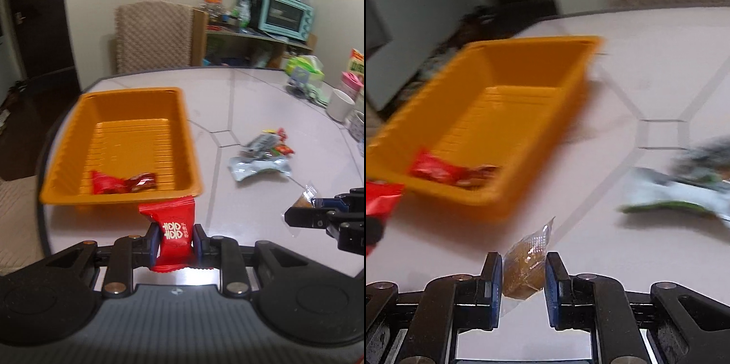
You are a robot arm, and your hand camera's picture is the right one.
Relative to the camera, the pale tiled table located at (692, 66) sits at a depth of 44.5 cm.
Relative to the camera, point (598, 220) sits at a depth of 31.9 cm.
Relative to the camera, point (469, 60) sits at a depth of 49.8 cm.
